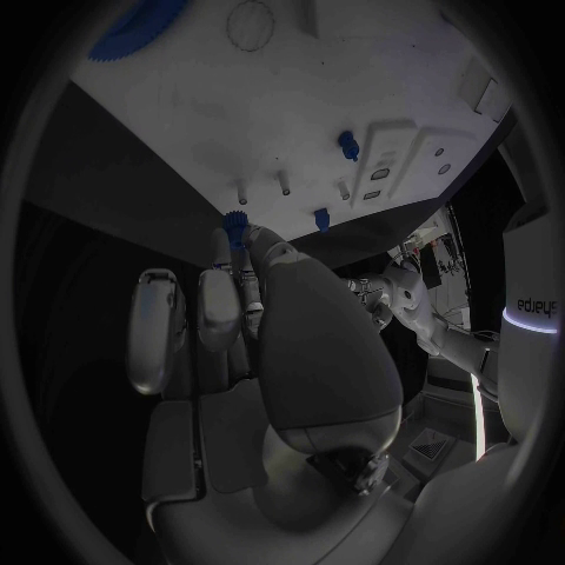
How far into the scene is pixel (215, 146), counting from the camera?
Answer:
~0.095 meters
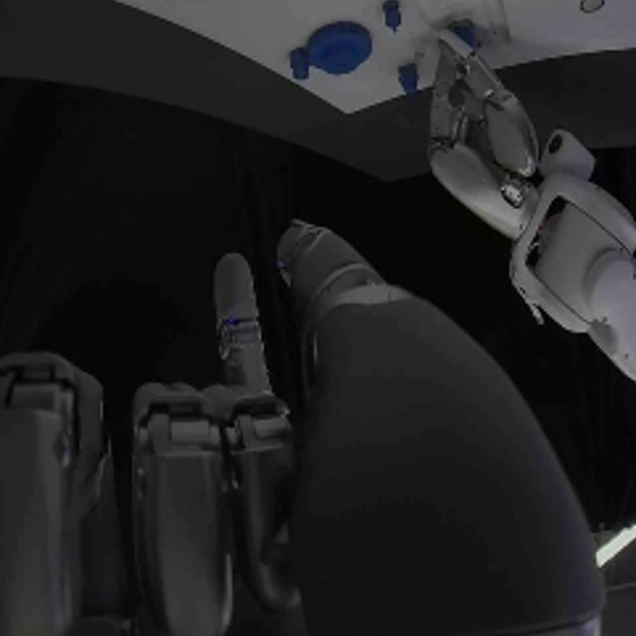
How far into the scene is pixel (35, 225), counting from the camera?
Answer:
~0.622 meters
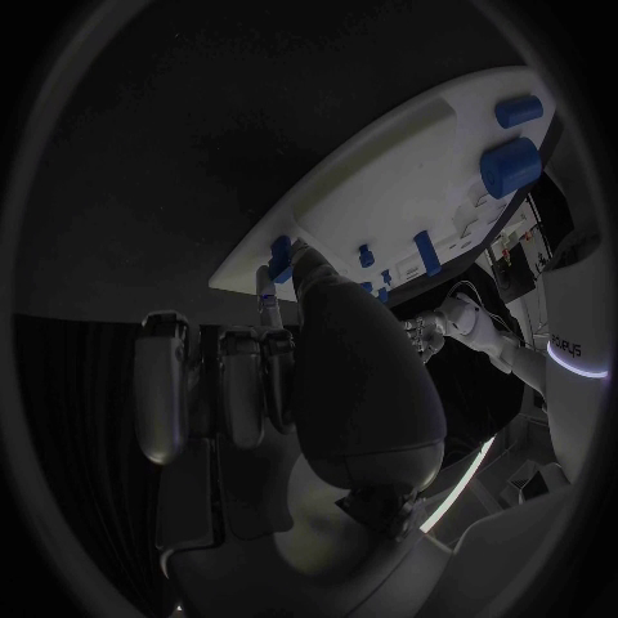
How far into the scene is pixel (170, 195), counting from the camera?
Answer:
~0.076 meters
